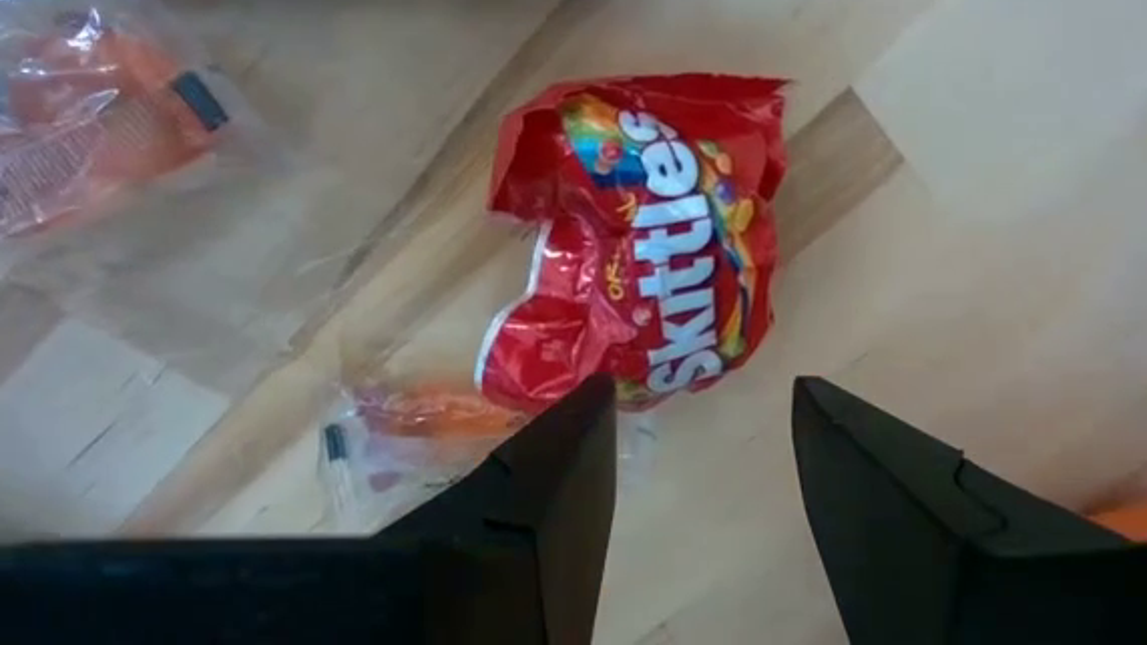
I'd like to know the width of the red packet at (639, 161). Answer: 4.2 cm
